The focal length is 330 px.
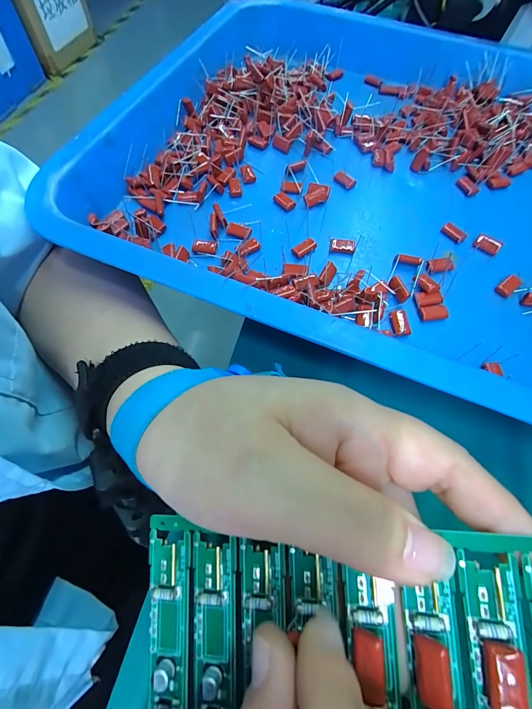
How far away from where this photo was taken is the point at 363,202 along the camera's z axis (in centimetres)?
23.6

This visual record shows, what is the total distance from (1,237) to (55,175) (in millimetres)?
50

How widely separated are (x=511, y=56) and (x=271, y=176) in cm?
23.7

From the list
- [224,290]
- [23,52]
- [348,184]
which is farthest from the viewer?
[23,52]

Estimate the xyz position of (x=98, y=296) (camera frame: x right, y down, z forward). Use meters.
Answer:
(-0.100, -0.035, 0.195)

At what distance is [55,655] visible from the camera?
168mm

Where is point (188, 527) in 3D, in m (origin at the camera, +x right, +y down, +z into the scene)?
(-0.027, 0.061, 0.115)

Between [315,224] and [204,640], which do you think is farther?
[315,224]

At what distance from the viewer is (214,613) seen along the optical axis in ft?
0.36

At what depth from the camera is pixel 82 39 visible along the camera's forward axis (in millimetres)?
1667

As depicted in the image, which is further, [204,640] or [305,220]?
[305,220]

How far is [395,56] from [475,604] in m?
0.41

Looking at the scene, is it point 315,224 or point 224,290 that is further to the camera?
point 315,224

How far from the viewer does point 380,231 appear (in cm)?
22.5

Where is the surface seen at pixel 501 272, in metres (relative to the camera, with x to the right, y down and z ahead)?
(0.153, -0.053, 0.212)

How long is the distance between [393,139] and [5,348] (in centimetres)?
30.0

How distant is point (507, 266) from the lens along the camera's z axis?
0.21m

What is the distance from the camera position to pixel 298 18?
11.81 inches

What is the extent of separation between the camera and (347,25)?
0.29 meters

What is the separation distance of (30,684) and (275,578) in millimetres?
151

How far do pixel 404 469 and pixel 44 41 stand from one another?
2.35 m

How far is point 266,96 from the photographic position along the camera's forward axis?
27.0 centimetres

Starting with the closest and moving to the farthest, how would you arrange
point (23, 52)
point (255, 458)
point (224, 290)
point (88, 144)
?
point (255, 458), point (224, 290), point (88, 144), point (23, 52)
